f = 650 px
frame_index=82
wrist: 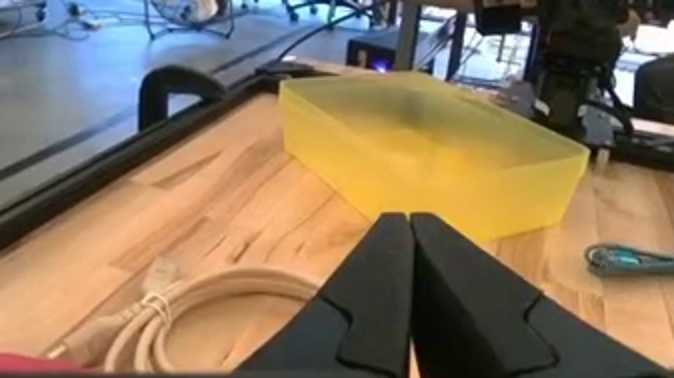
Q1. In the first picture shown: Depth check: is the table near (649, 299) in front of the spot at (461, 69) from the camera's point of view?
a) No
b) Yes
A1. b) Yes

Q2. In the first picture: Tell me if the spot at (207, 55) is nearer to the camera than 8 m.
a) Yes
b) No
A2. a) Yes

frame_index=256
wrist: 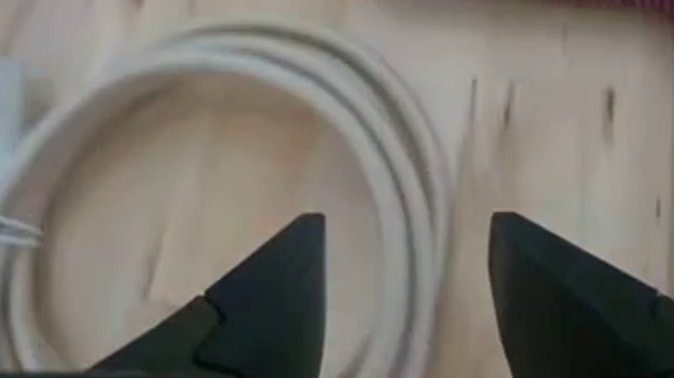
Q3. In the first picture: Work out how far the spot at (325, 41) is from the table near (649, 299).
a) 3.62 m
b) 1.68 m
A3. a) 3.62 m

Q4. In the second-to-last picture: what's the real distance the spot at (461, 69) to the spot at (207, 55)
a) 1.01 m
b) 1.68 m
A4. b) 1.68 m

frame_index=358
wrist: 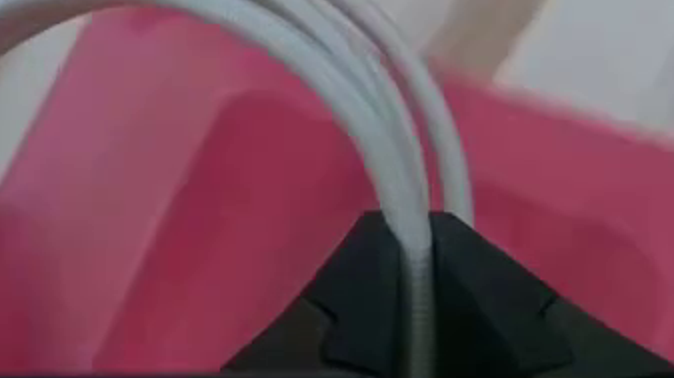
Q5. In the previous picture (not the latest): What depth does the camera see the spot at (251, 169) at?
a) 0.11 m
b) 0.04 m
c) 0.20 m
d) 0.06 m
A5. c) 0.20 m

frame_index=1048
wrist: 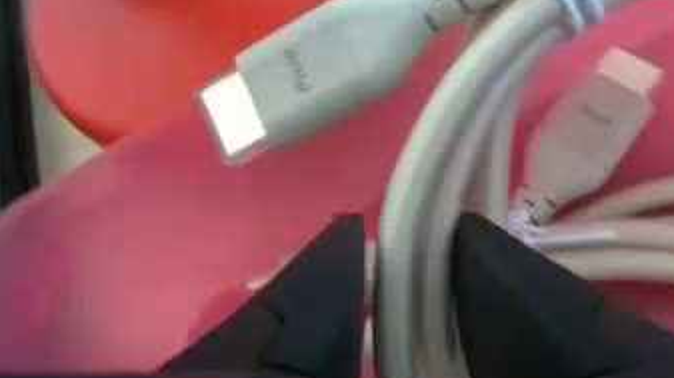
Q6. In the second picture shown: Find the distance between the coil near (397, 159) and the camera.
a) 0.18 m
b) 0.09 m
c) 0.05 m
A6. a) 0.18 m

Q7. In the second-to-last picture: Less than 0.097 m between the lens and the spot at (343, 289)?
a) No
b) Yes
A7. b) Yes

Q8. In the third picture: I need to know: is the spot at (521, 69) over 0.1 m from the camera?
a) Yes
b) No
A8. a) Yes

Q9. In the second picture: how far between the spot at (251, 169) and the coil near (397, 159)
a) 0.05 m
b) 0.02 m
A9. a) 0.05 m

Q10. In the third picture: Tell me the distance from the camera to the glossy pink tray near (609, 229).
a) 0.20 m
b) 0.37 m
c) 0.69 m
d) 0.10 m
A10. a) 0.20 m

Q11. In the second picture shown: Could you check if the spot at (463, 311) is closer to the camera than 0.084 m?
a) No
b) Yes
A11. a) No

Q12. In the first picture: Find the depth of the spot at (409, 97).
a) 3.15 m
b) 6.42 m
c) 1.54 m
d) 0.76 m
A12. d) 0.76 m

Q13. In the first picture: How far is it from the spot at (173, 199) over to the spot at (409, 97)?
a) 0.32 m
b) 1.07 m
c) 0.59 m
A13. a) 0.32 m

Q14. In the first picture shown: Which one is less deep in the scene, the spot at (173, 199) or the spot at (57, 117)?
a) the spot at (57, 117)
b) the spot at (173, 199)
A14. b) the spot at (173, 199)

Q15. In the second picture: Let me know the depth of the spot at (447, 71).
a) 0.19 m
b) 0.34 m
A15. a) 0.19 m

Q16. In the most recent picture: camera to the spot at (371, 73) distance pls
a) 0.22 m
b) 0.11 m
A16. b) 0.11 m

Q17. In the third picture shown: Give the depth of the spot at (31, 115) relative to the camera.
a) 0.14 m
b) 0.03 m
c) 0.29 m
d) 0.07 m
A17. c) 0.29 m

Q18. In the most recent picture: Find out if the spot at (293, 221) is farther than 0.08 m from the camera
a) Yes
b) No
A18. a) Yes

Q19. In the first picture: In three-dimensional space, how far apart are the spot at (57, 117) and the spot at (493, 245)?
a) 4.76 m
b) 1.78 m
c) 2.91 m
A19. c) 2.91 m

